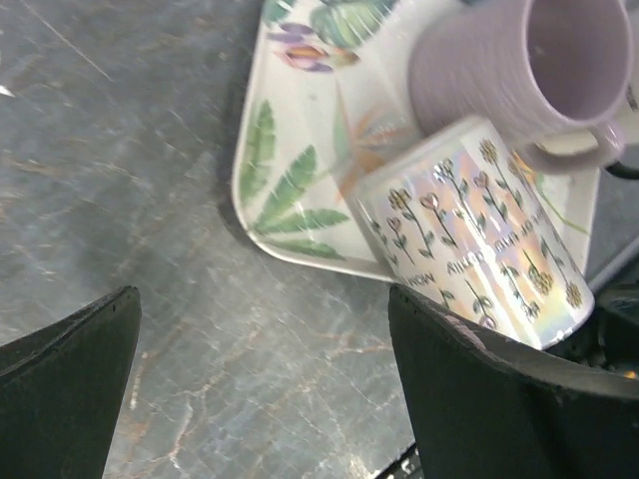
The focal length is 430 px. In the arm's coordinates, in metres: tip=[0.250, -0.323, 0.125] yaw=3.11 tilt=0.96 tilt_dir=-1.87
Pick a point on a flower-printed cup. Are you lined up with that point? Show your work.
Flower-printed cup: at (473, 248)
Where the gripper would land if lowered straight down: (195, 278)
Error right in the picture ≈ 0.120 m
Error up in the picture ≈ 0.015 m
Picture right, in the arm's axes = (cos(yaw), sin(yaw)) = (cos(3.11), sin(3.11)) = (-1.000, 0.032)
Picture up, in the arm's axes = (-sin(yaw), cos(yaw)) = (-0.032, -1.000)
Move = error right * picture right + error up * picture up = 0.120 * (-1.000, 0.032) + 0.015 * (-0.032, -1.000) = (-0.120, -0.011) m
Target = tip + move = (0.250, -0.323) + (-0.120, -0.011) = (0.130, -0.334) m
Distance to move = sqrt((-0.120)^2 + (-0.011)^2) = 0.121 m
Lined up (within 0.02 m)? 0.121 >= 0.02, so no
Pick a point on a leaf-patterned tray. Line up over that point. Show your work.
Leaf-patterned tray: at (329, 125)
Where the gripper would land if lowered straight down: (195, 278)
Error right in the picture ≈ 0.087 m
Error up in the picture ≈ 0.098 m
Picture right, in the arm's axes = (cos(yaw), sin(yaw)) = (cos(3.11), sin(3.11)) = (-1.000, 0.032)
Picture up, in the arm's axes = (-sin(yaw), cos(yaw)) = (-0.032, -1.000)
Move = error right * picture right + error up * picture up = 0.087 * (-1.000, 0.032) + 0.098 * (-0.032, -1.000) = (-0.090, -0.095) m
Target = tip + move = (0.250, -0.323) + (-0.090, -0.095) = (0.160, -0.418) m
Distance to move = sqrt((-0.090)^2 + (-0.095)^2) = 0.131 m
Lined up already (within 0.02 m)? 0.131 >= 0.02, so no
